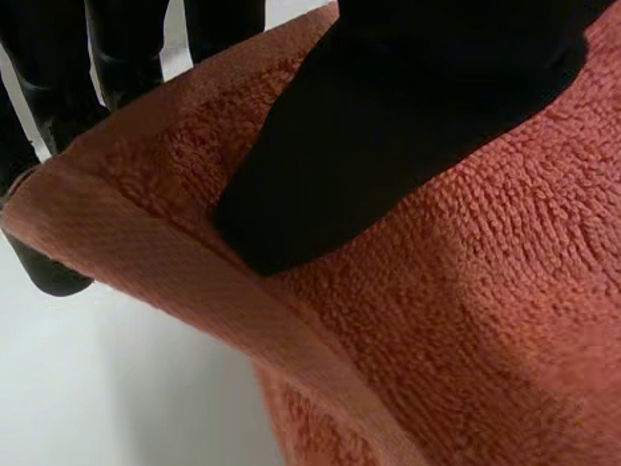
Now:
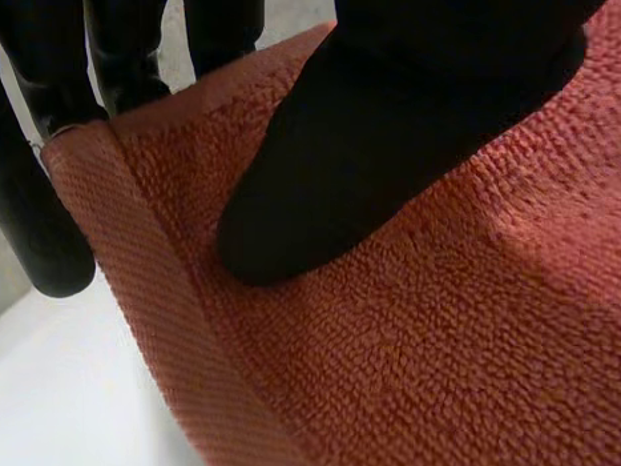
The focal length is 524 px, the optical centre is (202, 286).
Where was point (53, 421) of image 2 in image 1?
[11, 292]
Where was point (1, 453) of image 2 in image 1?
out of view
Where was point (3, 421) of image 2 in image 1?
out of view
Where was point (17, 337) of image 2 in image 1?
out of view
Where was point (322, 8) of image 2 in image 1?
out of view
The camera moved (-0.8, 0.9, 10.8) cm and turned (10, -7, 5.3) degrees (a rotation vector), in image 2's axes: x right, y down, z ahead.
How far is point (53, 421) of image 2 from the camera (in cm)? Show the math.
Same point in image 1: (11, 292)
Lens distortion: small
With the camera's turn undone = (11, 292) rotated by (-10, 7, -5.3) degrees = (83, 397)
Parallax in x = 83 − 53 = 30 px
Pixels from centre = 83 − 202 = -119 px
Depth = (focal length × move right − pixels from centre × move ahead) / parallax = (524 × (-0.8) − (-119) × 10.8) / 30 = (-419.2 − (-1285.2)) / 30 = 866 / 30 = 28.9 cm
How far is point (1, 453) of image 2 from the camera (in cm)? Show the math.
Same point in image 1: out of view, so can't triangulate
Estimated depth ≈ 30.2 cm
